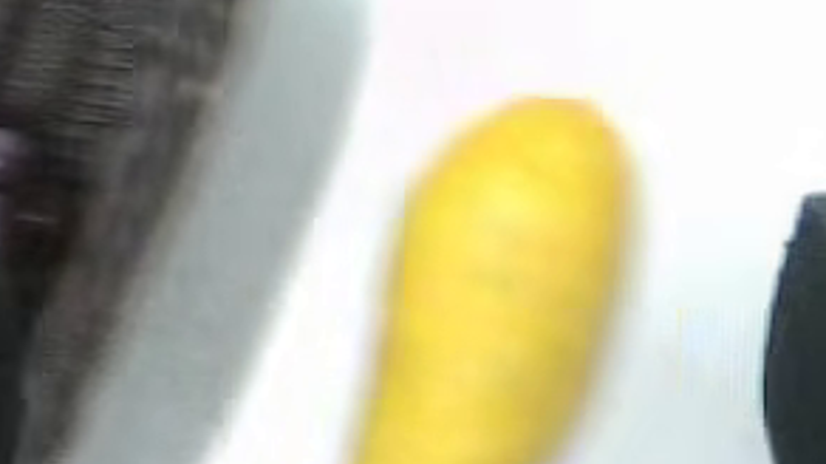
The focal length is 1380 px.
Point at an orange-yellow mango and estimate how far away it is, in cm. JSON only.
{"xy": [496, 304], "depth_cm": 34.4}
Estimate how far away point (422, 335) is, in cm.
34.7
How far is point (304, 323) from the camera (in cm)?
39.4
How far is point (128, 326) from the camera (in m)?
0.396
